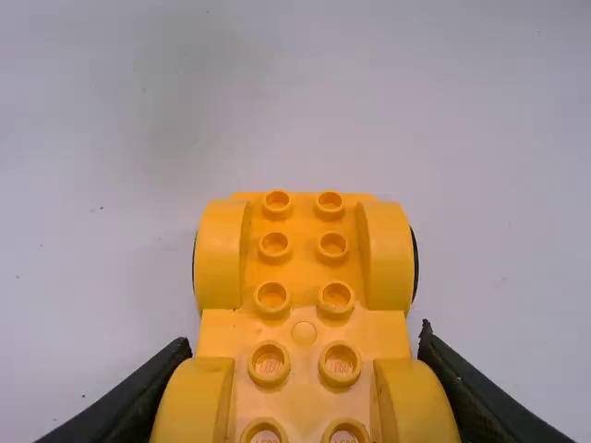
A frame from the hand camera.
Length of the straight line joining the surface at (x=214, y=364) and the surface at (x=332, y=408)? About 2.7 cm, straight-line.
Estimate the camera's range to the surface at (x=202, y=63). Estimated at 22.8 cm.
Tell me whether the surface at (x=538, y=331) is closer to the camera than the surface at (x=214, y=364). No.
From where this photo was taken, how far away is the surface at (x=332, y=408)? About 7.6 cm.
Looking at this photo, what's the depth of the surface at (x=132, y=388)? About 7.0 cm from the camera.
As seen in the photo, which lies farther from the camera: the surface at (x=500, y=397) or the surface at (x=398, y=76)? Looks like the surface at (x=398, y=76).
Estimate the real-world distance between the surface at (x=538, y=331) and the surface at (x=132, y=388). Looks like 11.4 cm.
